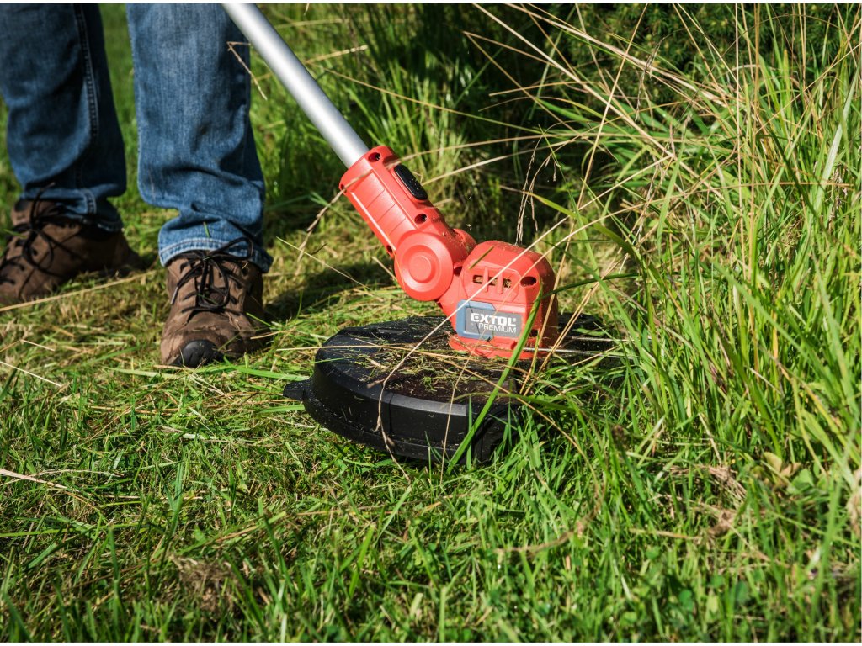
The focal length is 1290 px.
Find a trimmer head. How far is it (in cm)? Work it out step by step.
Location: (419, 389)
Endpoints: (284, 394), (605, 347)
Size in pixels = √((605 − 284)² + (394 − 347)²) = 324 px
Real size ≈ 30.8 cm
Distance from the camera = focal length × real size ÷ size in pixels = 1290 × 30.8 ÷ 324 = 122.6 cm
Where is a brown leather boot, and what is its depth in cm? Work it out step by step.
Location: (212, 308)
Endpoints: (194, 367), (235, 240)
Size in pixels = √((235 − 194)² + (367 − 240)²) = 133 px
Real size ≈ 15.6 cm
Distance from the camera = focal length × real size ÷ size in pixels = 1290 × 15.6 ÷ 133 = 151.3 cm
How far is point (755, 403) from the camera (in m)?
1.12
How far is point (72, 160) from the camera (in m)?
1.69
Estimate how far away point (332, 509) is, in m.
1.19
